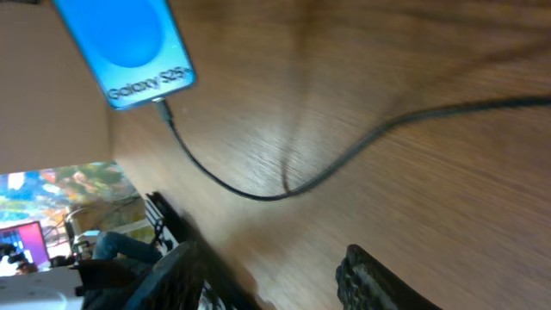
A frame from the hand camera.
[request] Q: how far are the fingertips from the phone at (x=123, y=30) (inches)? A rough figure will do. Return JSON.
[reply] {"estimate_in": 8}
